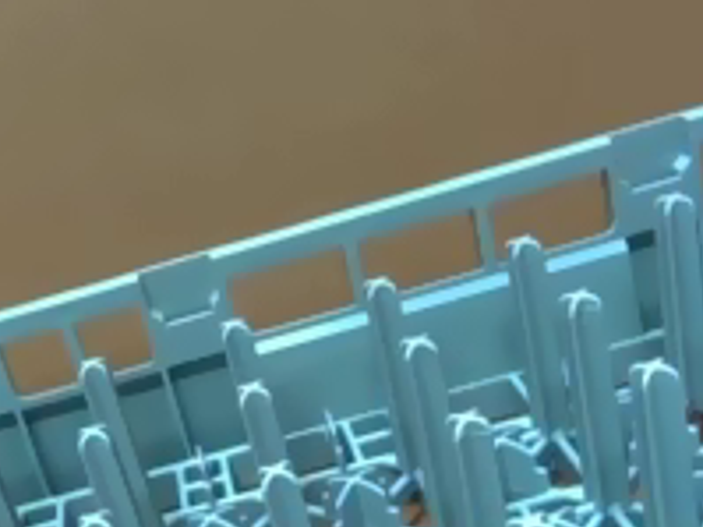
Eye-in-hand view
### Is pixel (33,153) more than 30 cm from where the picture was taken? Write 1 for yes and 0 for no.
1

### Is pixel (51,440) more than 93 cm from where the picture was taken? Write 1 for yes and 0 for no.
0

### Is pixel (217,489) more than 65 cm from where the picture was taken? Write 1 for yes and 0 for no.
0

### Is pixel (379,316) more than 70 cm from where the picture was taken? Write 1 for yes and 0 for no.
0

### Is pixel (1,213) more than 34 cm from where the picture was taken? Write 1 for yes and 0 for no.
1

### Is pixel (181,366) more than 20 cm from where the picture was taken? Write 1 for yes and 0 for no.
1

